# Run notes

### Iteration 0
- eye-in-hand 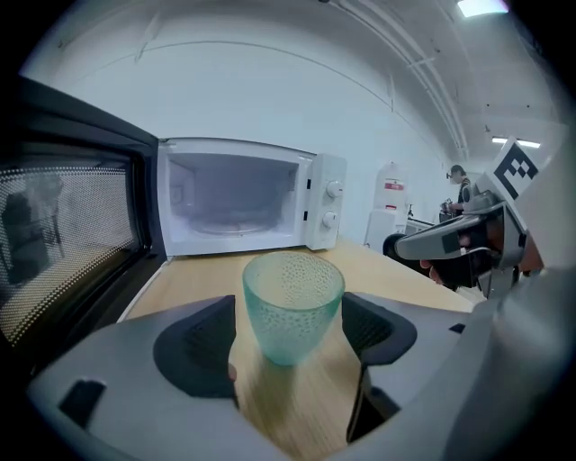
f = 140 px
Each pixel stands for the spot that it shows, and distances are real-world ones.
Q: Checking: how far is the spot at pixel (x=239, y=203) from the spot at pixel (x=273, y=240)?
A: 278 mm
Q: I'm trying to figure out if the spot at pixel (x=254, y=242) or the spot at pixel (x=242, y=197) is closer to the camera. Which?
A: the spot at pixel (x=254, y=242)
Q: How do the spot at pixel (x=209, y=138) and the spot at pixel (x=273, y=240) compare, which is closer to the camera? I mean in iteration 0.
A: the spot at pixel (x=209, y=138)
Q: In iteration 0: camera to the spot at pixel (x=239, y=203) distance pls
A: 515 mm

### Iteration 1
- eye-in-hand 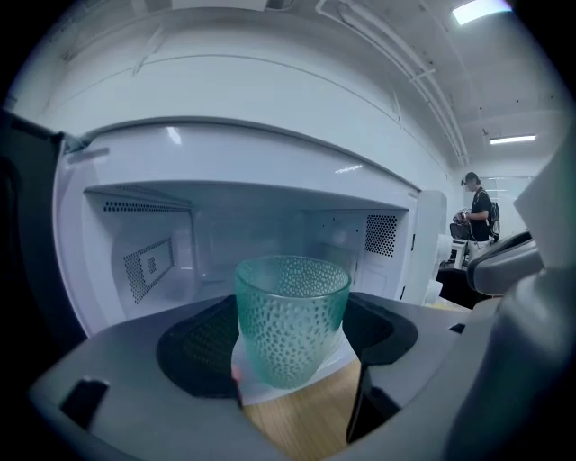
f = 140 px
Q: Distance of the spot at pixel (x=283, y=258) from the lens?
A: 106 mm
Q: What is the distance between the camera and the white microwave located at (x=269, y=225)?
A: 340 mm
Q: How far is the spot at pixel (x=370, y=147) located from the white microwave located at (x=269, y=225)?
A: 281 mm
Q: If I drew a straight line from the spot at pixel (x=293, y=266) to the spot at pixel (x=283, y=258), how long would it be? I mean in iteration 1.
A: 10 mm
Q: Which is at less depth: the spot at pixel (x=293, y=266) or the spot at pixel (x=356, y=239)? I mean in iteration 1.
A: the spot at pixel (x=293, y=266)
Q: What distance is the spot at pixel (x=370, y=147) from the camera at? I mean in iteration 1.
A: 89 mm
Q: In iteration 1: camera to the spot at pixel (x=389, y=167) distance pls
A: 100 mm
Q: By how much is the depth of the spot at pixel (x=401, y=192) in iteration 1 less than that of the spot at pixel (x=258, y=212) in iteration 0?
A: 413 mm
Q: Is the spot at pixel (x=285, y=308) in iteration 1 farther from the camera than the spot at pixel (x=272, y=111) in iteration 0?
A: no
